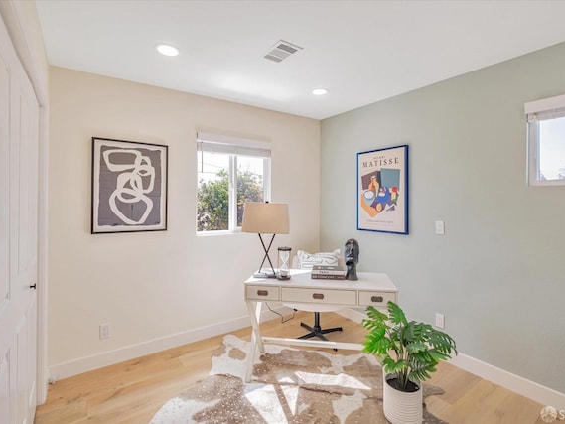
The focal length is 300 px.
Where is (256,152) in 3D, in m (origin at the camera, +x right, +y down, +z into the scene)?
(-0.28, -0.66, 3.38)

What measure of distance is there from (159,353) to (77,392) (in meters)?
0.67

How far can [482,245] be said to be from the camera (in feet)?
7.68

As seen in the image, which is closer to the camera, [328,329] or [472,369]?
[472,369]

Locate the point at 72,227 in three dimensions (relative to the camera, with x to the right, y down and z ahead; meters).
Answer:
(-1.64, 0.12, 2.42)

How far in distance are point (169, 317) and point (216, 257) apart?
70 centimetres

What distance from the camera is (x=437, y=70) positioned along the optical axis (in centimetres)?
240

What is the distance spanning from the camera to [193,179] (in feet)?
9.79

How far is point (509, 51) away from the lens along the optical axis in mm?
2066

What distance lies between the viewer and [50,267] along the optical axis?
7.70 feet

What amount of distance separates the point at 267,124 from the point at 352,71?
1270 millimetres

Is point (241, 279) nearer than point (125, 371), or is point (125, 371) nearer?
point (125, 371)

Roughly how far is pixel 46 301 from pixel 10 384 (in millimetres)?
943

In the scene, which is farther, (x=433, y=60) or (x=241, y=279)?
(x=241, y=279)

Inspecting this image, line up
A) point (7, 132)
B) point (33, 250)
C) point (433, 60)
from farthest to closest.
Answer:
1. point (433, 60)
2. point (33, 250)
3. point (7, 132)

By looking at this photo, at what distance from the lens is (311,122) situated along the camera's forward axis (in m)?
3.87

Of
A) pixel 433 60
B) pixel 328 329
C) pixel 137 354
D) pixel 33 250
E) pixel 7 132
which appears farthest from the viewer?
pixel 328 329

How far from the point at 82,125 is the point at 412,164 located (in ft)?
9.35

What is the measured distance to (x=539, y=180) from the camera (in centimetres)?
205

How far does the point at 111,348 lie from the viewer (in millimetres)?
2598

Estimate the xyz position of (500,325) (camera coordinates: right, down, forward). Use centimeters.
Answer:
(164, 85, 224)

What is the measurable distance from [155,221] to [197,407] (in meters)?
1.53

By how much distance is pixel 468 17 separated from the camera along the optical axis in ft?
5.61
